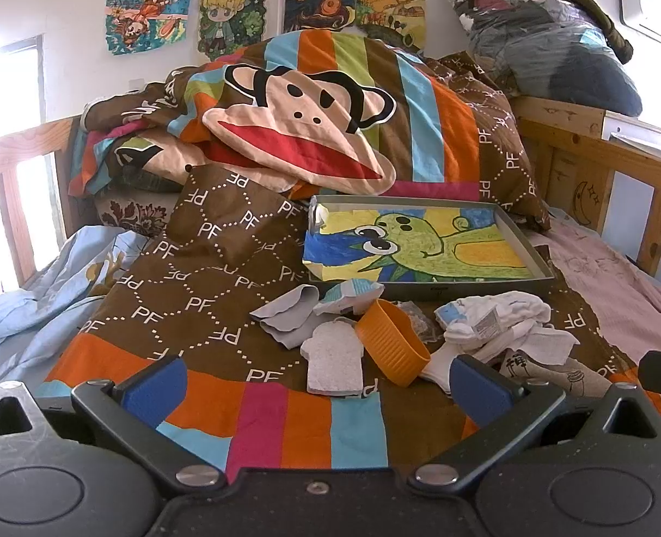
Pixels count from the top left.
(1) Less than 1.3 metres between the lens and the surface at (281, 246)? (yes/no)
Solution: Yes
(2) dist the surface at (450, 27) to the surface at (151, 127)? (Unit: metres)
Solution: 1.217 metres
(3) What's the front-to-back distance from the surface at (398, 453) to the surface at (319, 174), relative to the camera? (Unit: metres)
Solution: 0.403 metres
